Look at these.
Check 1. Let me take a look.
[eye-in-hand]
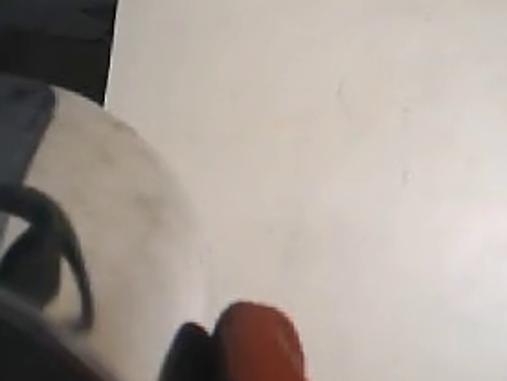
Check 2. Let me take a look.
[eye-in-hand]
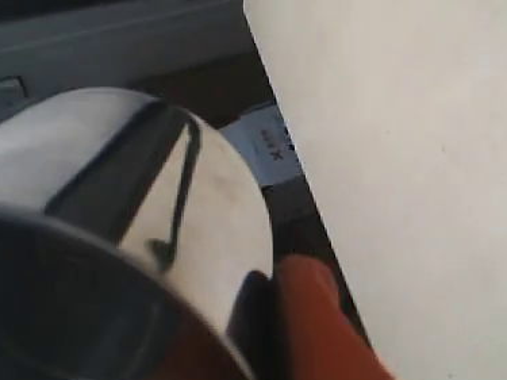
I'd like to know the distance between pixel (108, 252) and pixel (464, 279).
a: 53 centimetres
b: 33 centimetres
a
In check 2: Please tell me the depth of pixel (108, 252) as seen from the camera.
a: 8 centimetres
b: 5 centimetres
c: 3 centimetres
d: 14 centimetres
a
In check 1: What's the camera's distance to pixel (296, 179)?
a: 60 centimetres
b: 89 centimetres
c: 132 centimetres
a
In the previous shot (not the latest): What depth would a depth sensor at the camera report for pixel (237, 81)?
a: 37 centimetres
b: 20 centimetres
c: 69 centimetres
c
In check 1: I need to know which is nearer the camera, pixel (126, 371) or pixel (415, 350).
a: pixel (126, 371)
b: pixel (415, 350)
a
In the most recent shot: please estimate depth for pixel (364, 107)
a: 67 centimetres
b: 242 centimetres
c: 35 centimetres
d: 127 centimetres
a
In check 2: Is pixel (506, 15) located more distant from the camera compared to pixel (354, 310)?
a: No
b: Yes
a
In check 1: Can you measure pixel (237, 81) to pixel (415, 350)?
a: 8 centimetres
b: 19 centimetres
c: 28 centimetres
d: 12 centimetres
c
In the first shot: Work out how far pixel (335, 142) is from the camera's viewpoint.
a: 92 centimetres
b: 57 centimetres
b
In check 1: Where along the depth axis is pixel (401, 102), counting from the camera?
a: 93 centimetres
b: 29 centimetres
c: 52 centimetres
c
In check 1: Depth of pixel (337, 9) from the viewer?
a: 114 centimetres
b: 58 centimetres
b
